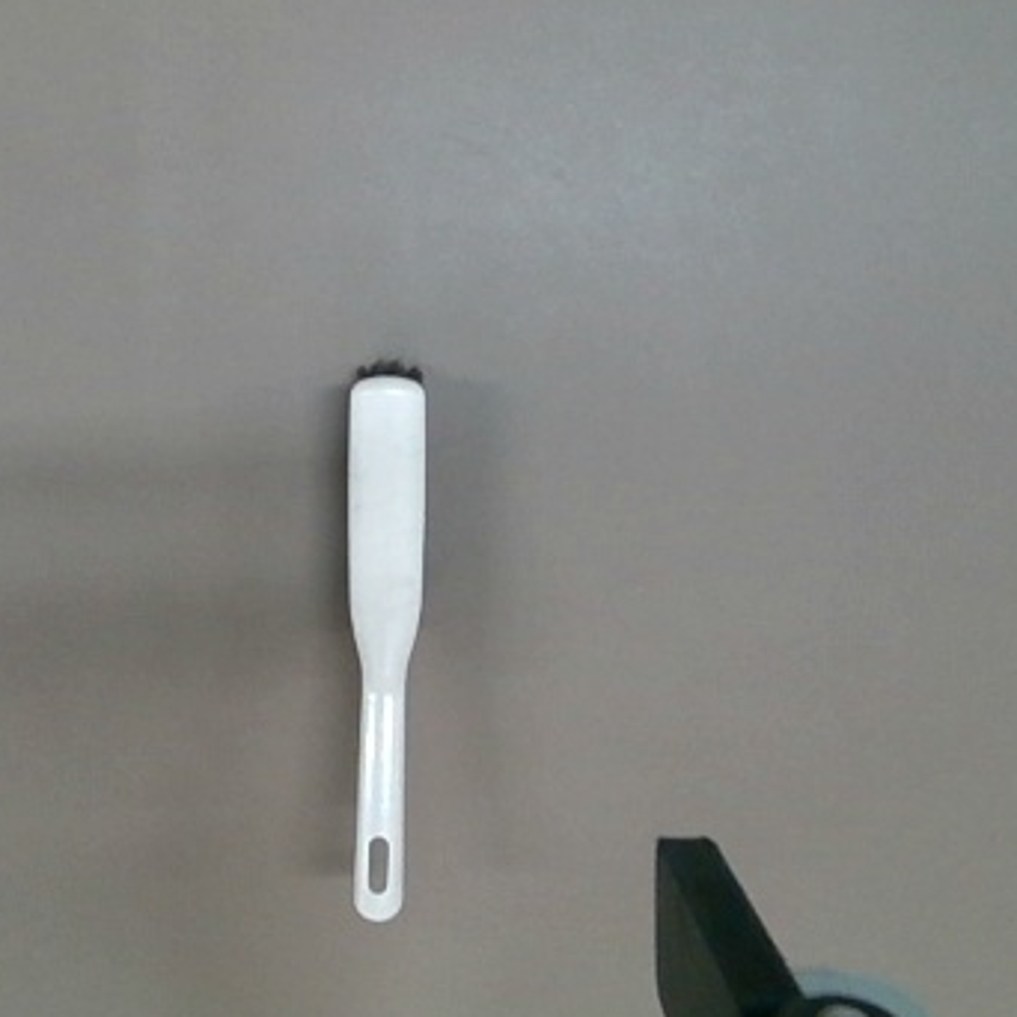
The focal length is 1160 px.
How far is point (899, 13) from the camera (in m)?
0.60
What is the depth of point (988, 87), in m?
0.60
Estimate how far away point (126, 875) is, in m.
0.68
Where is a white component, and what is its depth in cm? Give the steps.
Location: (391, 405)
Endpoints: (386, 376), (386, 920)
Span in pixels = 920 - 376 = 544 px
Real span ≈ 29.4 cm
Depth = focal length × real span / span in pixels = 1160 × 29.4 / 544 = 62.7 cm
